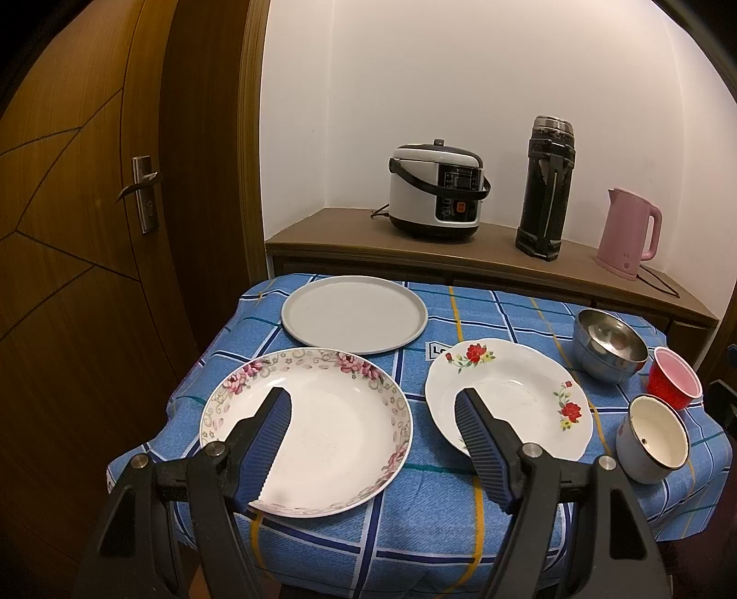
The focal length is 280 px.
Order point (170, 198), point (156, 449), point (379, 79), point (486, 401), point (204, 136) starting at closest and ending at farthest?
point (156, 449) → point (486, 401) → point (204, 136) → point (170, 198) → point (379, 79)

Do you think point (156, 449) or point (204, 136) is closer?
point (156, 449)

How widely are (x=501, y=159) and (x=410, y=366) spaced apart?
2.461ft

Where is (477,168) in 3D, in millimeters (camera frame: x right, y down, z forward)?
(215, -302, 490)

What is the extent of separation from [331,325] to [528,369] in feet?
0.81

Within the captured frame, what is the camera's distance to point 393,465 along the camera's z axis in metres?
0.18

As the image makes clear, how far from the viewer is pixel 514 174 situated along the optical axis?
71.4 cm

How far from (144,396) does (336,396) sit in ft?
1.54

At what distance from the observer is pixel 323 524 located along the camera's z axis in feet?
0.51

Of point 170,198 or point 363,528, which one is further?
point 170,198

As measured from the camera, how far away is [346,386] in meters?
0.26

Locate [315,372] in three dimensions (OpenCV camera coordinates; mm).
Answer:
(-56, 55, 275)

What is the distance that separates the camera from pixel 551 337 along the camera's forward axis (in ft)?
1.18

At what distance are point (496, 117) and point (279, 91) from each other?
24.20 inches

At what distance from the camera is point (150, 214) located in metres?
0.40

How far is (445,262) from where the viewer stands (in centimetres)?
49.8

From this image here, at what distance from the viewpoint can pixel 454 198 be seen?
502mm

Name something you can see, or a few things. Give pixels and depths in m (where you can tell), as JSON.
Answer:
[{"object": "wooden door", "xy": [83, 230]}, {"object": "pink cup", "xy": [675, 378]}, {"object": "red-flowered plate", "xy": [511, 392], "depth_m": 0.267}, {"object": "white enamel bowl", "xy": [654, 438]}, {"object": "steel bowl", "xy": [608, 346]}, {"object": "flat grey plate", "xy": [353, 314], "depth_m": 0.390}]
